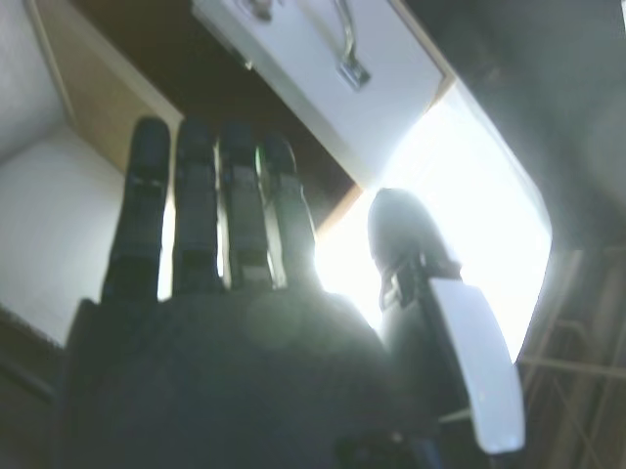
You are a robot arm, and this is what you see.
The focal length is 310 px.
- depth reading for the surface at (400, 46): 13 inches.
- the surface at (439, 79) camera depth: 14 inches.
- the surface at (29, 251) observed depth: 12 inches.
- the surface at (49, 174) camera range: 13 inches.
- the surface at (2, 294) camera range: 12 inches.
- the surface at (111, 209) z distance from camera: 14 inches.
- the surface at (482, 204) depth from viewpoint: 24 inches.
